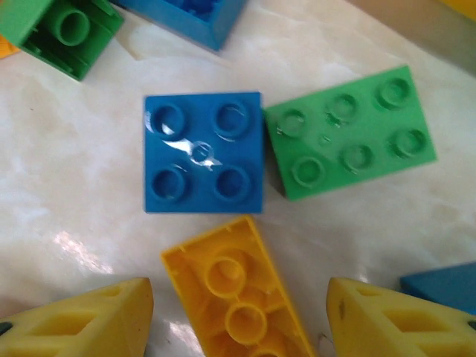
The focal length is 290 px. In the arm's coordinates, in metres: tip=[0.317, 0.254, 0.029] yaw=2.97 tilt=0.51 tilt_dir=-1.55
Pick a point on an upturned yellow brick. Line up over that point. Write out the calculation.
Upturned yellow brick: pixel (230, 291)
Where the gripper would land: (240, 291)
Error right in the image ≈ -0.003 m
Error up in the image ≈ -0.001 m
Image right, in the arm's axes = (cos(yaw), sin(yaw)) = (cos(2.97), sin(2.97)) = (-0.985, 0.171)
Image up, in the arm's axes = (-sin(yaw), cos(yaw)) = (-0.171, -0.985)
Move = error right · image right + error up · image up = -0.003 · (-0.985, 0.171) + (-0.001) · (-0.171, -0.985) = (0.003, 0.000) m
Goal = tip + move = (0.317, 0.254) + (0.003, 0.000) = (0.320, 0.254) m
Distance to move = √(0.003² + 0.000²) = 0.003 m
Lined up already (within 0.02 m)? 0.003 < 0.02, so yes
